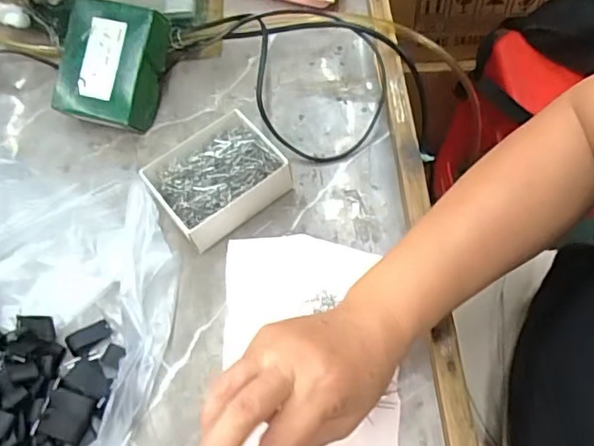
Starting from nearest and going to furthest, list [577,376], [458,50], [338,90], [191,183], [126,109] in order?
[577,376], [191,183], [126,109], [338,90], [458,50]

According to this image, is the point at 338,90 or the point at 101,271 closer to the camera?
the point at 101,271

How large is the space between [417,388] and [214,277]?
0.591ft

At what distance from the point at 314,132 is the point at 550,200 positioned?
0.757 ft

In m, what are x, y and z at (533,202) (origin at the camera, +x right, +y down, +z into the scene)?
(0.152, -0.013, 0.342)

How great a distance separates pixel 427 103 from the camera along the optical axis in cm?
94.5

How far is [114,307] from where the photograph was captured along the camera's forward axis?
1.433 ft

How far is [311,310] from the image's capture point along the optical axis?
1.384ft

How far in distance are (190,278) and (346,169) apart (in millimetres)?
165

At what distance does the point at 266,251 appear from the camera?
45.0 cm

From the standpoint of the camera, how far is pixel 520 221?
0.343 metres

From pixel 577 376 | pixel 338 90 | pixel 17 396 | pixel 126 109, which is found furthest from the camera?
pixel 338 90

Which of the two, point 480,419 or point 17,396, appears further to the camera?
point 480,419

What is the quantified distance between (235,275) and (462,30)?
65.5 cm

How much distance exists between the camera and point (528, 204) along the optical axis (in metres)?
0.342

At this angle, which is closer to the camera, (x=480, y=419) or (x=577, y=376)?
(x=577, y=376)

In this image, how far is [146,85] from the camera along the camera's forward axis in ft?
1.664

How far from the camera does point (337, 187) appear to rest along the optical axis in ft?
1.552

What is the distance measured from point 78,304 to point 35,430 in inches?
3.89

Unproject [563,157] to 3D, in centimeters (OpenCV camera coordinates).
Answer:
(17.1, -4.2, 34.1)

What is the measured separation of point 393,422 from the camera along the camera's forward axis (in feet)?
1.233

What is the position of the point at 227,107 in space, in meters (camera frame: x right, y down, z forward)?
(-0.068, -0.113, 0.528)

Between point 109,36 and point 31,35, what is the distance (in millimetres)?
143
